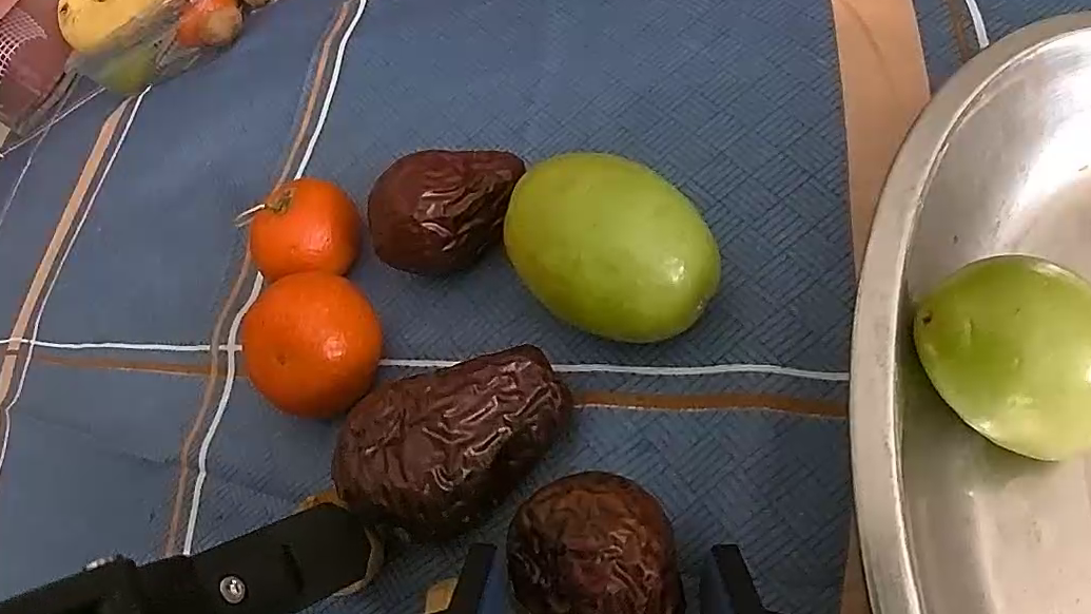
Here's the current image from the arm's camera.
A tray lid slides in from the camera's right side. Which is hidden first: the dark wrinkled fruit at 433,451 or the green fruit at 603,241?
the green fruit
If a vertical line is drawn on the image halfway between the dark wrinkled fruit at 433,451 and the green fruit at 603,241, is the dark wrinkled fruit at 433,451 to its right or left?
left
